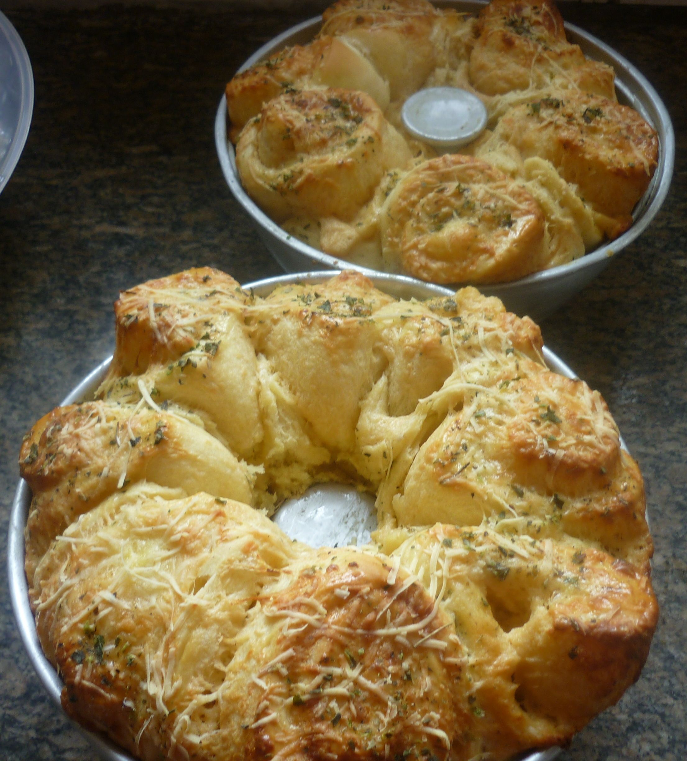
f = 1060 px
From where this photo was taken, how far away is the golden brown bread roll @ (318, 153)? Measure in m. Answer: 0.541 m.
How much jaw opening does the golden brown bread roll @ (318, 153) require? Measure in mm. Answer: 85 mm.
